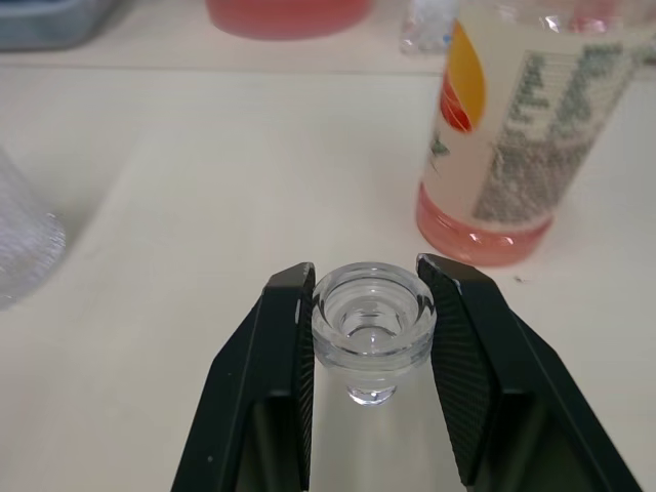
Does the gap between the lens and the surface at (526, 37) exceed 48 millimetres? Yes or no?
Yes
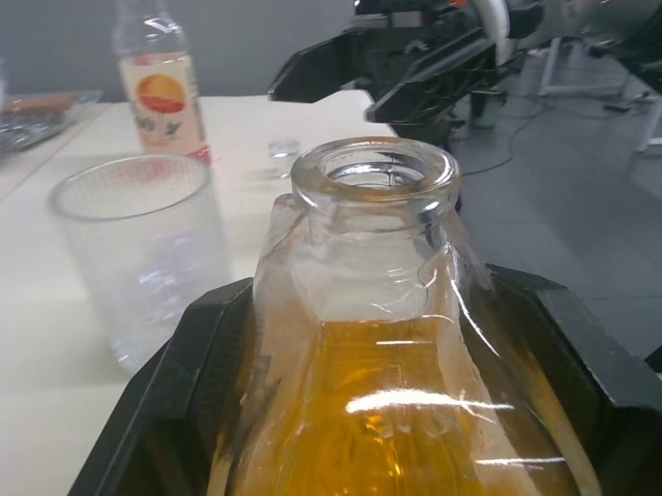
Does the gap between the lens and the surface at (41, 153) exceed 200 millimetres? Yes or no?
Yes
